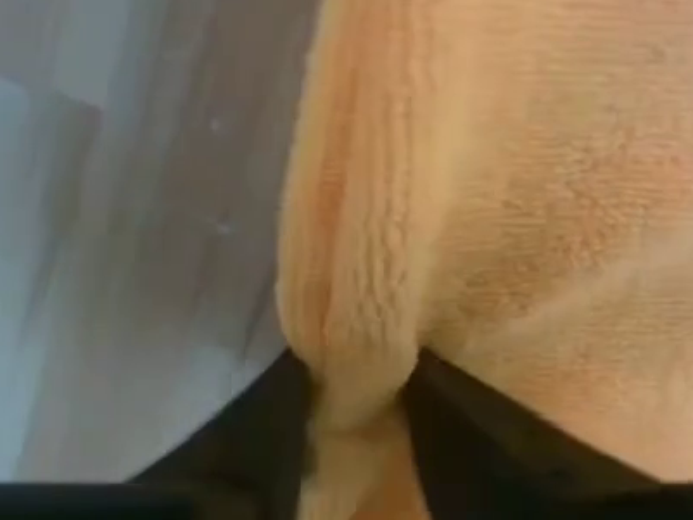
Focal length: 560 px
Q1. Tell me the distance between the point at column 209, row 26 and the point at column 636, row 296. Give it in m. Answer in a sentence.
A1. My estimate is 0.081 m.

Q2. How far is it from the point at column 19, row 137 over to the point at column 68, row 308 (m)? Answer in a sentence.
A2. My estimate is 0.027 m.

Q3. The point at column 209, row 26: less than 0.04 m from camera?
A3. No.

